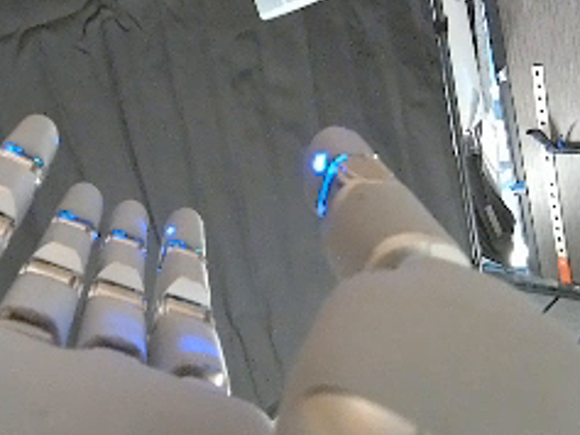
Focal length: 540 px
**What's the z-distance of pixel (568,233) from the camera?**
2.509 m

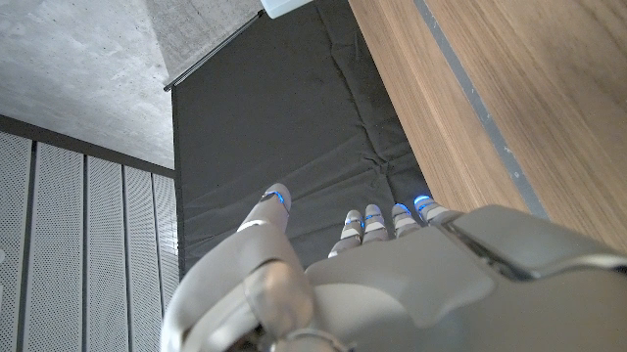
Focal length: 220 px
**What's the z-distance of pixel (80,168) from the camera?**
1.251 m

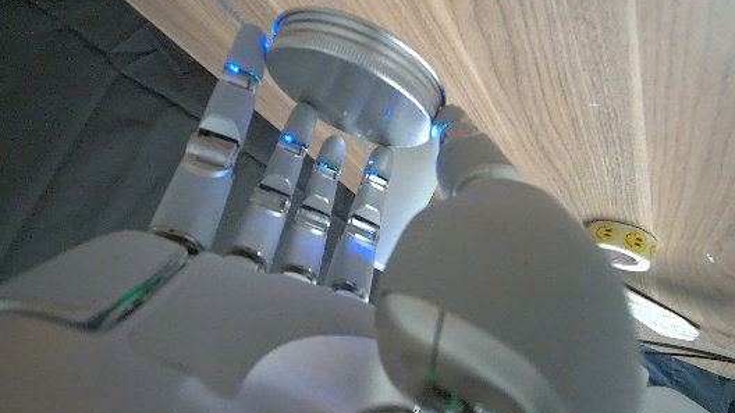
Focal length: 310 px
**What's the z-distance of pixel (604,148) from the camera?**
0.315 m

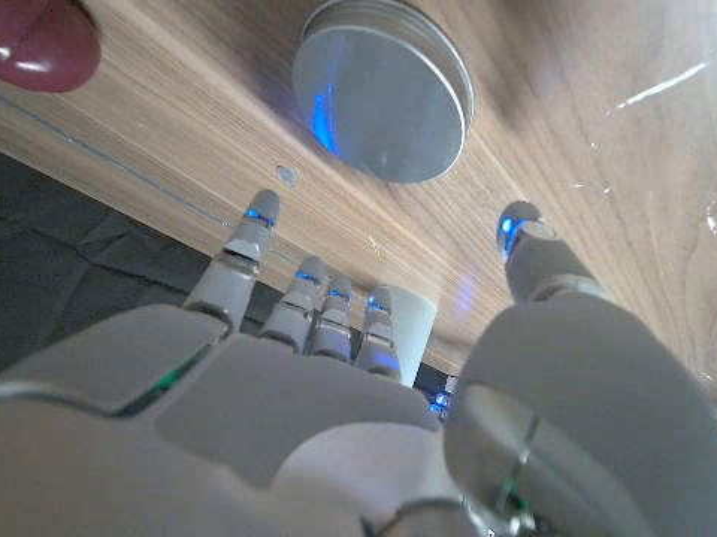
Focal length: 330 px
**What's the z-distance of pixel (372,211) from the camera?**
0.265 m

